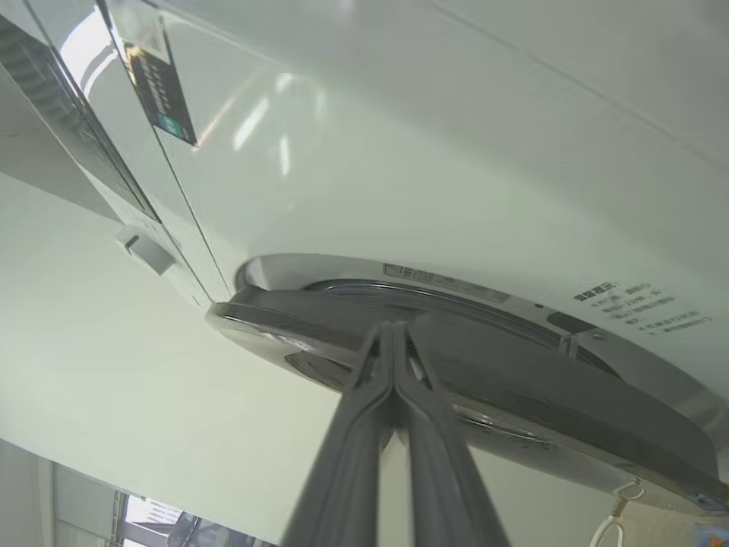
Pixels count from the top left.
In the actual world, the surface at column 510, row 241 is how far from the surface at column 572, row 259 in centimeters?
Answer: 2 cm
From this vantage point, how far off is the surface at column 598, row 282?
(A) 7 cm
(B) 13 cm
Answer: B
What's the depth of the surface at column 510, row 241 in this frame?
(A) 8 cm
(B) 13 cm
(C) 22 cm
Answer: B
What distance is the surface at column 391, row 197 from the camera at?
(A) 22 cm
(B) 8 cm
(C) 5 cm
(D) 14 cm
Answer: D
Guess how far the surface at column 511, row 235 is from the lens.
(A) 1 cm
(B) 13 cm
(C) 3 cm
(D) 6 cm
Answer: B
